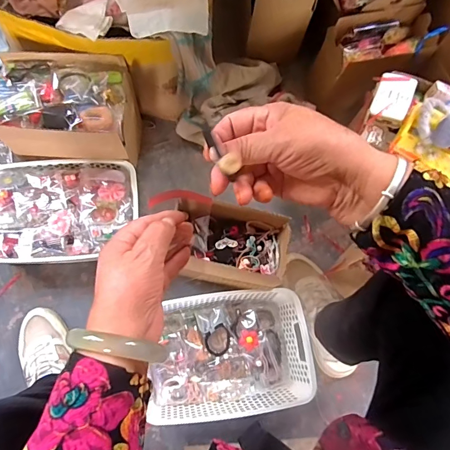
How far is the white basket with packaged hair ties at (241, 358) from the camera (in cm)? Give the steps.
Endpoints: (148, 371), (316, 373)
Actual size ≈ 30.5 cm
Size in the image = √((316 − 148)² + (373 − 371)²) = 168 px
Focal length ≈ 380 px
Depth = focal length × actual size ÷ size in the image = 380 × 30.5 ÷ 168 = 69.0 cm
